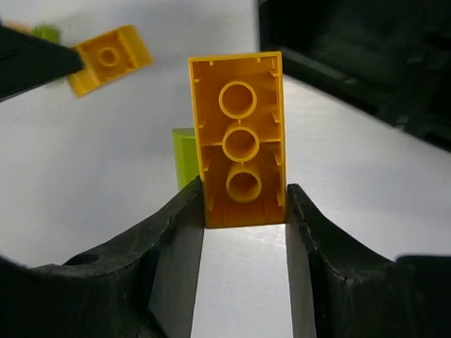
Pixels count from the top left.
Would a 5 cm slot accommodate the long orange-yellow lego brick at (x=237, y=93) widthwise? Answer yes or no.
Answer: Yes.
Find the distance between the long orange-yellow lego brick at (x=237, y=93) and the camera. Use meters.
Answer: ~0.142 m.
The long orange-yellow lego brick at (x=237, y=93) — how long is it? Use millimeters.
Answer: ~64 mm.
